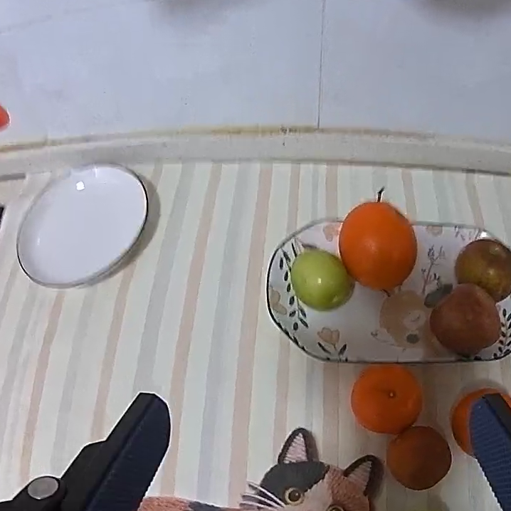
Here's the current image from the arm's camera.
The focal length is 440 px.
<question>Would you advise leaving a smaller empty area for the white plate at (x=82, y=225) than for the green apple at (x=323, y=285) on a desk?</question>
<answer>no</answer>
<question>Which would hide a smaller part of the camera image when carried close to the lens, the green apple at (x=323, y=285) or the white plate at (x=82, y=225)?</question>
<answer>the green apple</answer>
